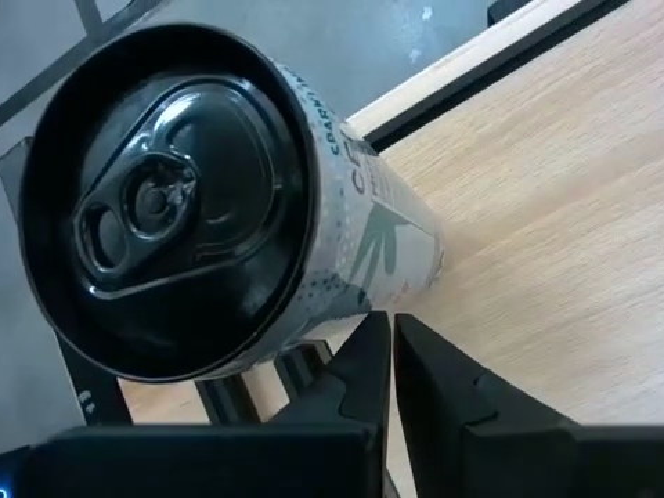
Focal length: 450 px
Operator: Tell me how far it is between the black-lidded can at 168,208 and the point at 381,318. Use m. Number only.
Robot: 0.051
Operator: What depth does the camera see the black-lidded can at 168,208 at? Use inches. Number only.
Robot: 2.9
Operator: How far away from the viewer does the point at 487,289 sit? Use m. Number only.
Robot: 0.196
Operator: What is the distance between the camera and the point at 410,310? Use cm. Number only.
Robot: 20.7
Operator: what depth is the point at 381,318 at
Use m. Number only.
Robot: 0.100
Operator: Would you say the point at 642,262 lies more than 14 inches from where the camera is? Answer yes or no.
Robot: no
